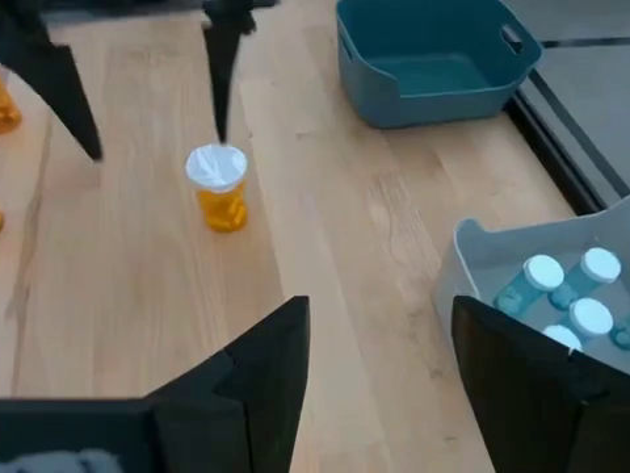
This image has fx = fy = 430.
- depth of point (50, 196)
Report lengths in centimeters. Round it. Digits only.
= 38
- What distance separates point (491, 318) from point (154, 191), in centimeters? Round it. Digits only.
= 36
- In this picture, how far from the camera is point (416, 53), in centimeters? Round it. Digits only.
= 52
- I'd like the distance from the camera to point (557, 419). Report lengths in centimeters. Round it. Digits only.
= 6
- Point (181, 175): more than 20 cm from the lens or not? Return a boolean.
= true
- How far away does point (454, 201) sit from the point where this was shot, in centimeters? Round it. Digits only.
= 41
